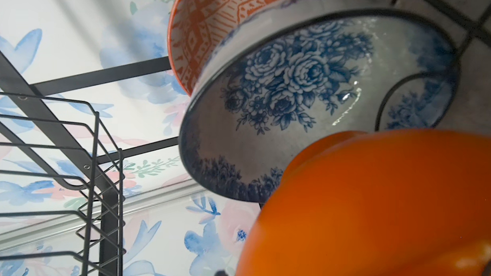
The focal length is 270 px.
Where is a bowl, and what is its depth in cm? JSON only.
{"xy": [299, 75], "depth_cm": 15.6}
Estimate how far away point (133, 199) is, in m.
0.661
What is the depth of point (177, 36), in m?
0.147
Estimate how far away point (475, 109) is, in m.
0.113
